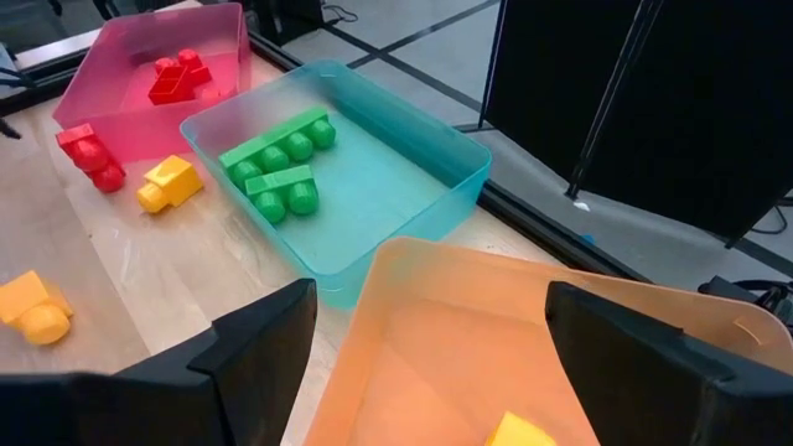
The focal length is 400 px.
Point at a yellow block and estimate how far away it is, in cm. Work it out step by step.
Location: (171, 185)
Edges: (142, 204), (193, 167)
Span in the image = sqrt((193 - 142)**2 + (204 - 167)**2) = 63 px
True span ~ 5.9 cm
Distance from the camera = focal length * true span / span in the image = 400 * 5.9 / 63 = 37.5 cm
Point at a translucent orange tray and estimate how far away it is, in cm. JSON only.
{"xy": [447, 363], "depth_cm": 29.6}
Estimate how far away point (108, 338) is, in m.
0.319
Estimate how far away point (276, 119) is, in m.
0.454
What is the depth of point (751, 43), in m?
0.984
